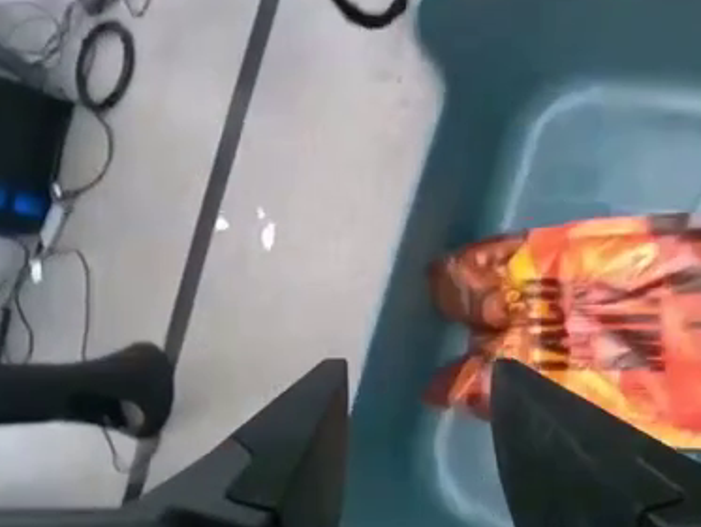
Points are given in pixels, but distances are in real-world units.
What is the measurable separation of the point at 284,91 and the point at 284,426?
153.2cm

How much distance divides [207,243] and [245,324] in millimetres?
268

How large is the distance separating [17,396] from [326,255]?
2.498 feet

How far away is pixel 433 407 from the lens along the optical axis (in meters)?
0.23

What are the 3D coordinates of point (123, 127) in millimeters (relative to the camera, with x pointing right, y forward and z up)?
(-710, 1933, 425)

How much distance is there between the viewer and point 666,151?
0.673 feet

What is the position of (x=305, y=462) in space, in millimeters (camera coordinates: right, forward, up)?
(-5, 68, -22)

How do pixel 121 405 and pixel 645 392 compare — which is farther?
pixel 121 405

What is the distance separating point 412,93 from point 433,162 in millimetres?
1150

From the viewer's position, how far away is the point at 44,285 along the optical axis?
2.08m

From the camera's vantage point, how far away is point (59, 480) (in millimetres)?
1875

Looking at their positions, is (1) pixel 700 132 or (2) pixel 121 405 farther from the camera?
(2) pixel 121 405

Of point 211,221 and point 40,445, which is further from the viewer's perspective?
point 40,445

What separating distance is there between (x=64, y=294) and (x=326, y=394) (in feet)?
6.97

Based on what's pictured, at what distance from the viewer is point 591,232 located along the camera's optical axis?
0.20 m

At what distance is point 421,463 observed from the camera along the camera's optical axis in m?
0.23

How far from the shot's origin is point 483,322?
0.22m

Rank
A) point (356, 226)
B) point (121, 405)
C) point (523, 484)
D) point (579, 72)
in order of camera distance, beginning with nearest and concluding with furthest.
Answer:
point (523, 484)
point (579, 72)
point (356, 226)
point (121, 405)

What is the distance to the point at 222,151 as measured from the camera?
5.385 feet

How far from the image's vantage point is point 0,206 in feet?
6.58

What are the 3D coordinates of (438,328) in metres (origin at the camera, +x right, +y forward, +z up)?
(0.034, 0.229, -0.025)

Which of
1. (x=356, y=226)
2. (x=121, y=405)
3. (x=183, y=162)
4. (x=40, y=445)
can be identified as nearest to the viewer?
(x=356, y=226)

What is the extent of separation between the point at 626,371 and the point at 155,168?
5.816 ft
